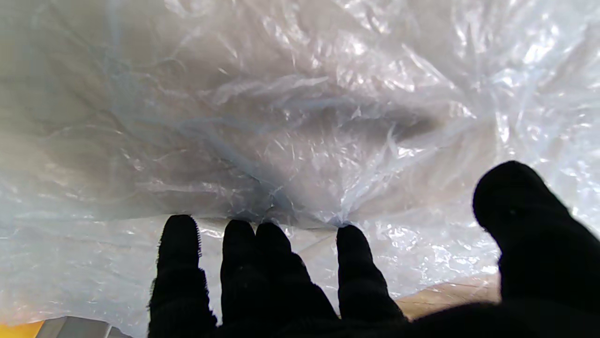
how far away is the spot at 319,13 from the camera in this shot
about 9.1 cm

